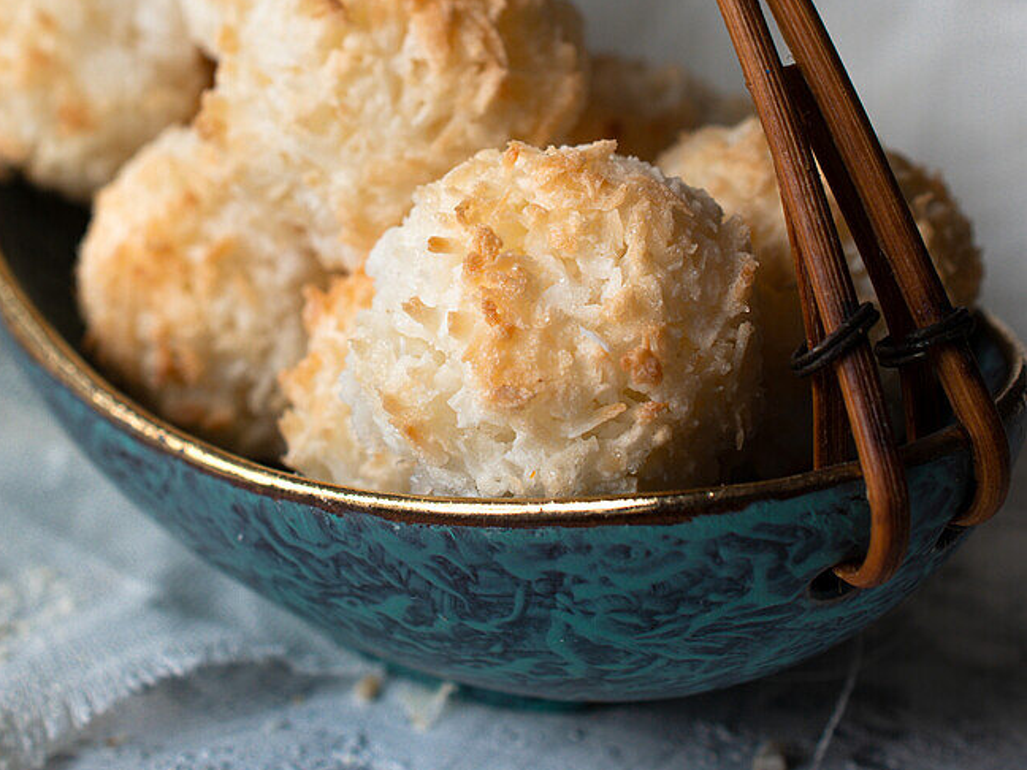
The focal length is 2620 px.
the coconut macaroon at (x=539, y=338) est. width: 0.046 metres
